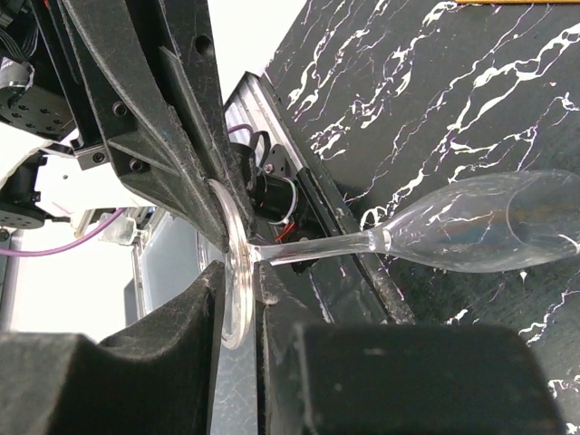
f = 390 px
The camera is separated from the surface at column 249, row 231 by 15cm.
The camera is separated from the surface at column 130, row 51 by 14cm.
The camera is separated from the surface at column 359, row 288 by 43cm.
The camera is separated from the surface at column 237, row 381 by 56cm.
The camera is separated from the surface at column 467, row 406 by 3cm.
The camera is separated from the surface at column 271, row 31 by 66cm.
